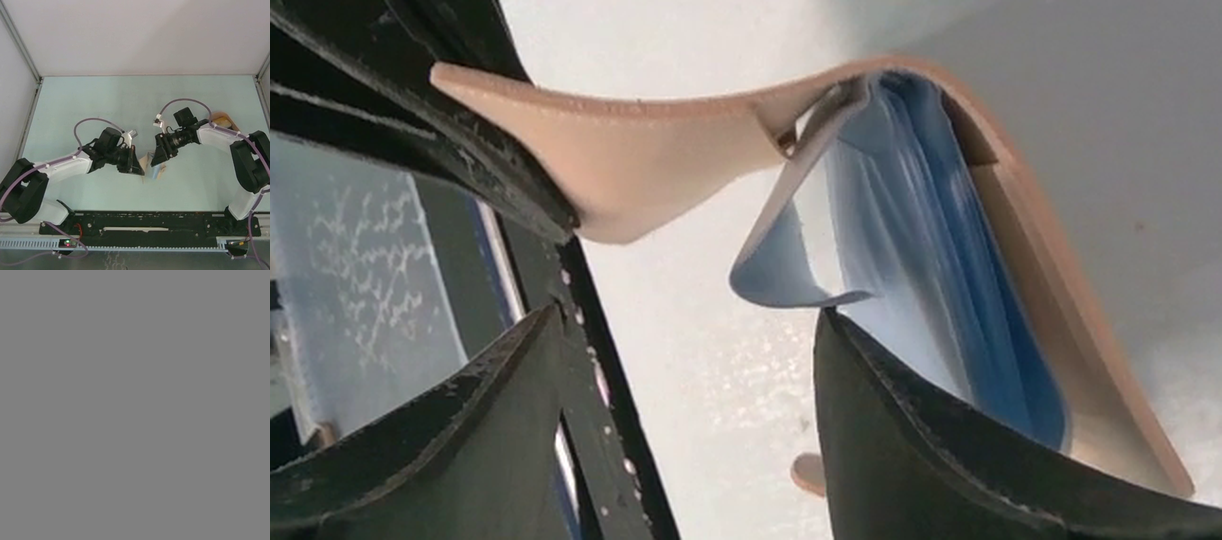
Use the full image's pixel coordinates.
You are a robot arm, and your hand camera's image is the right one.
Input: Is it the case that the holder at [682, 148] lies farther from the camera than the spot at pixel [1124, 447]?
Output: no
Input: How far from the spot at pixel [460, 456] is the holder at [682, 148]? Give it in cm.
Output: 6.3 cm
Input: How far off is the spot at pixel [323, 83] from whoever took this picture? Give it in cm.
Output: 15.3 cm
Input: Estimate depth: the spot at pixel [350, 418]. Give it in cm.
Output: 60.7 cm
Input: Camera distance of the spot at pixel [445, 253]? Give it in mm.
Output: 416 mm
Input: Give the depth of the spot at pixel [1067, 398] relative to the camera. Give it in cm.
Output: 15.3 cm
